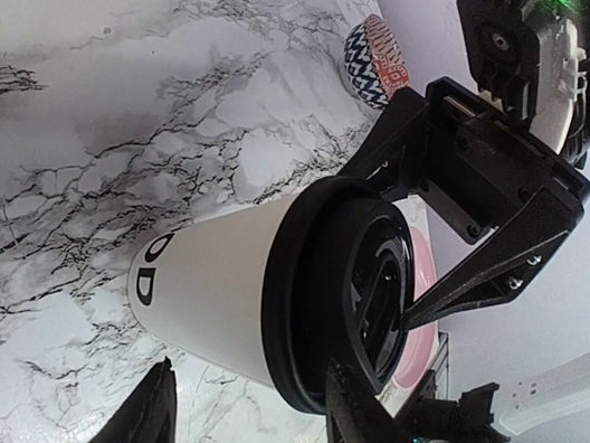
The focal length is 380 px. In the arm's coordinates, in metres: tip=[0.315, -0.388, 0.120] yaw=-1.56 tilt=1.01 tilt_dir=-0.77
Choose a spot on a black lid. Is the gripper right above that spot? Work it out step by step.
Black lid: at (338, 288)
Going straight down, the gripper lands at: (86, 327)
Gap right in the image ≈ 0.020 m
Gap up in the image ≈ 0.025 m
Image right, in the arm's axes = (cos(yaw), sin(yaw)) = (cos(-1.56), sin(-1.56)) = (0.011, -1.000)
Image up, in the arm's axes = (-sin(yaw), cos(yaw)) = (1.000, 0.011)
Move = gap right × image right + gap up × image up = 0.020 × (0.011, -1.000) + 0.025 × (1.000, 0.011) = (0.025, -0.020) m
New position = tip + move = (0.315, -0.388) + (0.025, -0.020) = (0.340, -0.408) m
Distance to move = √(0.025² + (-0.020)²) = 0.032 m
Lined up (within 0.02 m)? 0.032 ≥ 0.02, so no
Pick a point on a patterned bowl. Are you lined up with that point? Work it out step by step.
Patterned bowl: at (372, 73)
Going straight down, the gripper lands at: (86, 327)
Gap right in the image ≈ 0.245 m
Gap up in the image ≈ 0.213 m
Image right, in the arm's axes = (cos(yaw), sin(yaw)) = (cos(-1.56), sin(-1.56)) = (0.011, -1.000)
Image up, in the arm's axes = (-sin(yaw), cos(yaw)) = (1.000, 0.011)
Move = gap right × image right + gap up × image up = 0.245 × (0.011, -1.000) + 0.213 × (1.000, 0.011) = (0.216, -0.243) m
New position = tip + move = (0.315, -0.388) + (0.216, -0.243) = (0.531, -0.631) m
Distance to move = √(0.216² + (-0.243)²) = 0.325 m
Lined up (within 0.02 m)? 0.325 ≥ 0.02, so no
